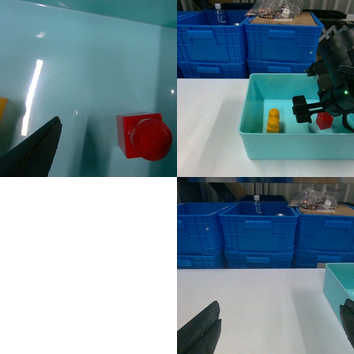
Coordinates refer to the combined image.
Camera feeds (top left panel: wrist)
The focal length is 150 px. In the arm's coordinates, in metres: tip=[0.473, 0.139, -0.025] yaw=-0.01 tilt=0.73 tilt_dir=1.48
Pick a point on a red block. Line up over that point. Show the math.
Red block: pixel (143, 134)
Spot straight below the gripper: (116, 125)
Gap right in the image ≈ 0.013 m
Gap up in the image ≈ -0.005 m
Image right, in the arm's axes = (cos(yaw), sin(yaw)) = (cos(-0.01), sin(-0.01)) = (1.000, -0.010)
Image up, in the arm's axes = (-sin(yaw), cos(yaw)) = (0.010, 1.000)
Move = gap right × image right + gap up × image up = 0.013 × (1.000, -0.010) + (-0.005) × (0.010, 1.000) = (0.013, -0.005) m
Target = tip + move = (0.473, 0.139) + (0.013, -0.005) = (0.486, 0.134) m
Length of the move = √(0.013² + (-0.005)²) = 0.014 m
Lined up already (within 0.02 m)? 0.014 < 0.02, so yes
